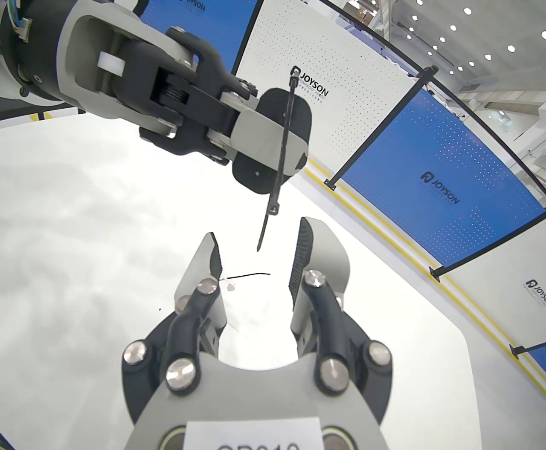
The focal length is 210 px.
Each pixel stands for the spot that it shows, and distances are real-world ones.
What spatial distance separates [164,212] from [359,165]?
170.7 centimetres

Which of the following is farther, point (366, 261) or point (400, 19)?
point (400, 19)

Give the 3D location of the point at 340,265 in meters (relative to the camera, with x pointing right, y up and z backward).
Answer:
(0.032, -0.019, -0.093)

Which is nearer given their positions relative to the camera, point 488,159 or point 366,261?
point 366,261

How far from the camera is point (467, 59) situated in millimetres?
5219

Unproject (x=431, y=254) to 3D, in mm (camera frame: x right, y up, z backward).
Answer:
(1500, -276, -1884)

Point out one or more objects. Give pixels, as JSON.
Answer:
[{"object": "zip tie", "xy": [280, 149]}]

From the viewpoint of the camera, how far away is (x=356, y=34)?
1.317 m

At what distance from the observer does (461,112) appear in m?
1.305

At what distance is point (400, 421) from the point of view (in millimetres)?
294

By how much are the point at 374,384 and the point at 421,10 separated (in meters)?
8.398

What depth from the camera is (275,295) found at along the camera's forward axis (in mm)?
320

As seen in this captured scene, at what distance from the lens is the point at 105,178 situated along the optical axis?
29.8 centimetres

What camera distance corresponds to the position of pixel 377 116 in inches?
57.45

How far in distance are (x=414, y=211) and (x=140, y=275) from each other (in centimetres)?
203.3

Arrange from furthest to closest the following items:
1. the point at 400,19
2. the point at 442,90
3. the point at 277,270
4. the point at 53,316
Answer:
the point at 400,19
the point at 442,90
the point at 277,270
the point at 53,316

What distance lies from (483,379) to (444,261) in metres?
1.004

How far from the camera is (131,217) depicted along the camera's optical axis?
283mm
